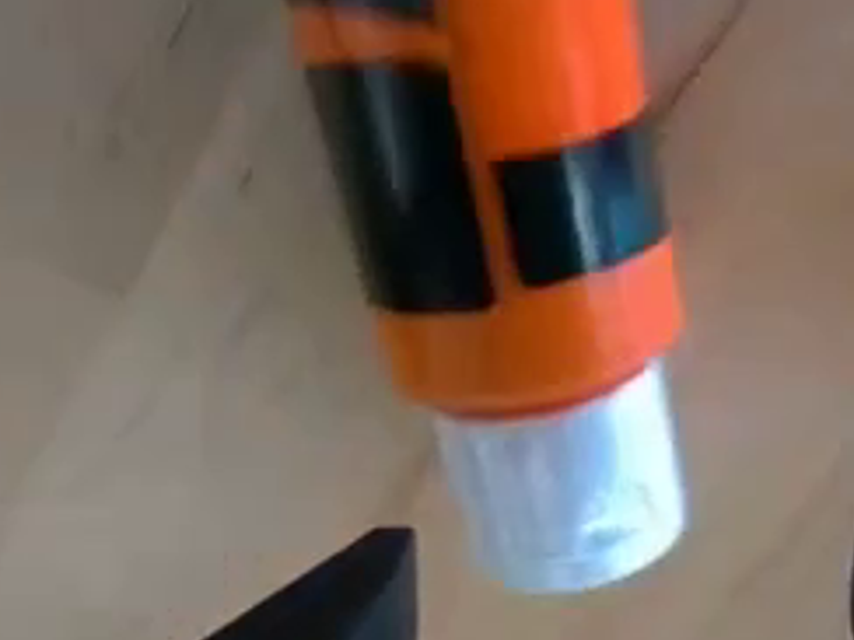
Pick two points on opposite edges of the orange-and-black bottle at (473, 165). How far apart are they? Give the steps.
True size ≈ 3.1 cm
Edge pixels: (343, 195), (646, 127)
Size in pixels = √((646 - 343)² + (195 - 127)²) = 311 px
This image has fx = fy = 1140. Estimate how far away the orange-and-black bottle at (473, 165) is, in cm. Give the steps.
Depth = focal length × true size / size in pixels = 1140 × 3.1 / 311 = 11.4 cm
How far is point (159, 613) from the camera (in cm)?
15.5
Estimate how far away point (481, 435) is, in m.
0.123
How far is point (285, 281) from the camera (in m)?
0.140
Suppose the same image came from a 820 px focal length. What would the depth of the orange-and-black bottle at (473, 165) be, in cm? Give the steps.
Depth = focal length × true size / size in pixels = 820 × 3.1 / 311 = 8.2 cm
